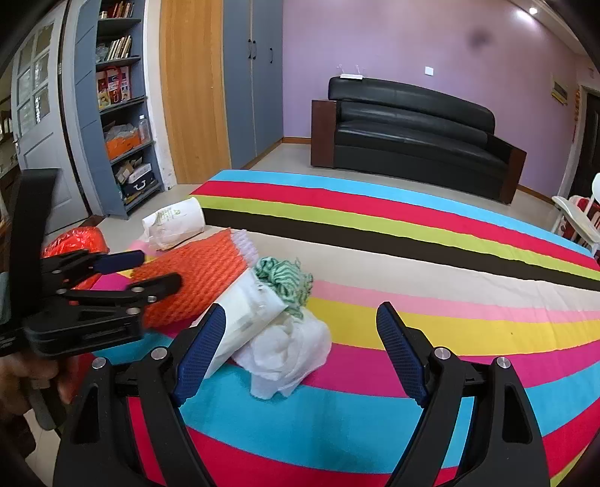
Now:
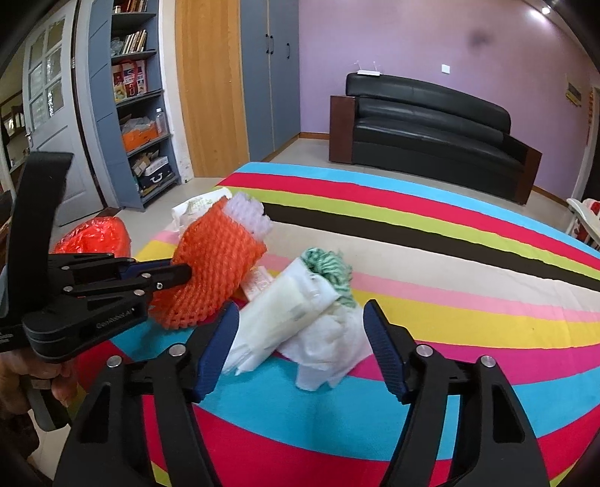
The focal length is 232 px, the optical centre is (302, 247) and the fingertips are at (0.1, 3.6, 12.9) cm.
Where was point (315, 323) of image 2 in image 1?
[263, 333]
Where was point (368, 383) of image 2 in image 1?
[323, 393]
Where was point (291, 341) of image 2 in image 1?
[243, 350]
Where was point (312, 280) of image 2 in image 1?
[260, 290]
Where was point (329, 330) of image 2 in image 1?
[276, 340]
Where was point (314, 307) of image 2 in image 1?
[260, 317]
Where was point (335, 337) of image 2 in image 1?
[283, 347]
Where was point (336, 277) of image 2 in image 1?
[285, 288]
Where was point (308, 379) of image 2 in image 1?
[261, 388]
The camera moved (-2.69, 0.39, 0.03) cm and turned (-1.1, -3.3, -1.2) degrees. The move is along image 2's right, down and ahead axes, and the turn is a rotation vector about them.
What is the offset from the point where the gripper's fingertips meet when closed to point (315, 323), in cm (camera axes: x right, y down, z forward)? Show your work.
In image 1: (263, 333)
Lens distortion: small
Without the rotation = (263, 333) rotated by (1.1, 3.3, 1.2) degrees = (275, 327)
Shift in x = 275 - 315 = -40 px
Pixels from centre = 275 - 302 = -27 px
Depth = (focal length * move right - pixels from centre * move ahead) / shift = (232 * (-2.69) - (-27) * 0.03) / (-40) = (-624.08 - (-0.81)) / (-40) = -623.27 / (-40) = 15.6 cm
Right of the camera ≈ 0.9 cm
Down from the camera ≈ 5.4 cm
Offset = (right, down, depth) - fingertips = (0.9, 5.4, 15.6) - (0.1, 3.6, 12.9) = (0.8, 1.8, 2.7) cm
If I closed now, would that point be between the fingertips? no
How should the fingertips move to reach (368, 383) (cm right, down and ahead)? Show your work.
In image 1: (323, 393)
Lens distortion: too large to triangulate
Estimated depth ≈ 15.0 cm
Right of the camera ≈ 5.0 cm
Down from the camera ≈ 10.4 cm
Offset = (right, down, depth) - fingertips = (5.0, 10.4, 15.0) - (0.1, 3.6, 12.9) = (4.9, 6.8, 2.1) cm
If I closed now, would that point be between the fingertips? no
